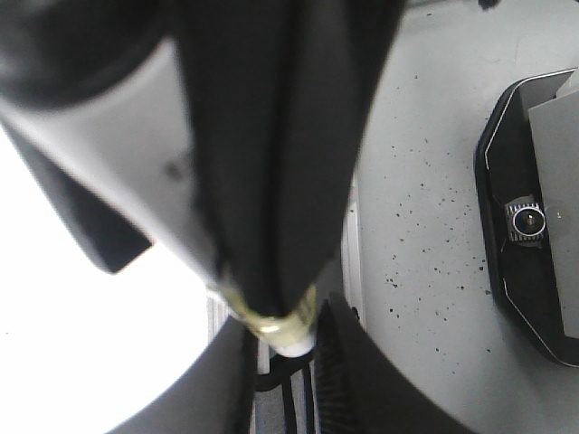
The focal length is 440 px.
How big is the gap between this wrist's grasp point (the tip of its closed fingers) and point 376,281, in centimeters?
93.3

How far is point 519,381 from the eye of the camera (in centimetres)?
91.5

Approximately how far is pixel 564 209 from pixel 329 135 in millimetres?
833

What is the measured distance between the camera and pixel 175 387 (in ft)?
0.232

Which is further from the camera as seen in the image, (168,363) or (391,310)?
(391,310)

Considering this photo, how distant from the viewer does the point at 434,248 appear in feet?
3.210

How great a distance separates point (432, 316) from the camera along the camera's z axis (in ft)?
3.190

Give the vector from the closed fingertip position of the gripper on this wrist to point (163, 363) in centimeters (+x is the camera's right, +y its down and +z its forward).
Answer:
(-5.6, 4.1, 8.4)

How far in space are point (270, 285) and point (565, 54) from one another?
1.106 metres

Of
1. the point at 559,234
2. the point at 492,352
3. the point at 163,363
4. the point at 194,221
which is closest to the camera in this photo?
the point at 194,221

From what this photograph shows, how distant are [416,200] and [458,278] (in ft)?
0.614

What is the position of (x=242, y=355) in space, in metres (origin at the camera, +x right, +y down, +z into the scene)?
(-0.009, 0.029, 0.082)

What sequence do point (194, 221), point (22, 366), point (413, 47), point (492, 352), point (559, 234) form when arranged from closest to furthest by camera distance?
point (194, 221), point (22, 366), point (559, 234), point (492, 352), point (413, 47)

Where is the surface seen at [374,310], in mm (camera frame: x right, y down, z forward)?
(192, 253, 1014)

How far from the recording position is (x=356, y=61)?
0.198ft

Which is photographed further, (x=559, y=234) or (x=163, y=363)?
(x=559, y=234)

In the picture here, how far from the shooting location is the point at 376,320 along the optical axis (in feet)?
3.321

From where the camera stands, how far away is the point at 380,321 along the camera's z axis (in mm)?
1010

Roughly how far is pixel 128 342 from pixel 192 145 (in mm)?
178

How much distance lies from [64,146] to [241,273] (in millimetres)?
26

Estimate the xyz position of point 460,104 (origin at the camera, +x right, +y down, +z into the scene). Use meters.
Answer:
(0.376, -0.209, 0.993)

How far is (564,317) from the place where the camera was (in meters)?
0.765

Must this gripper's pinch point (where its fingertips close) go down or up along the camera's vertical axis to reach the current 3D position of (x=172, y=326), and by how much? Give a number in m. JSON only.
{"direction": "down", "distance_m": 0.025}

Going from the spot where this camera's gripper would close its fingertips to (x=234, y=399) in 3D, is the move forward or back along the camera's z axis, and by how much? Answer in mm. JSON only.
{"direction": "back", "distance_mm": 47}

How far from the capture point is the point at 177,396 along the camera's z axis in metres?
0.070

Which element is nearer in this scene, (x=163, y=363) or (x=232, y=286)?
(x=232, y=286)

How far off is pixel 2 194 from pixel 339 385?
16.6 centimetres
